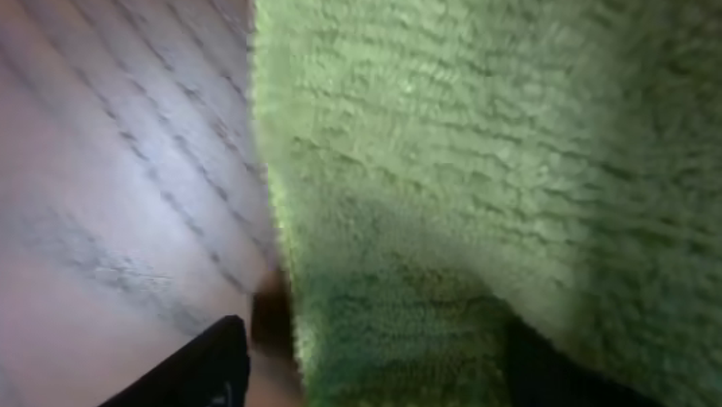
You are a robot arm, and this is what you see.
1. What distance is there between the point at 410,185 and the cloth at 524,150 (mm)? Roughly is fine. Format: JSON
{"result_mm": 21}
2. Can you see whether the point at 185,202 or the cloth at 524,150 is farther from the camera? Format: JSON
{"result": "point at 185,202"}
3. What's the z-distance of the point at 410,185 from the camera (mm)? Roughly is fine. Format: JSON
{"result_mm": 83}
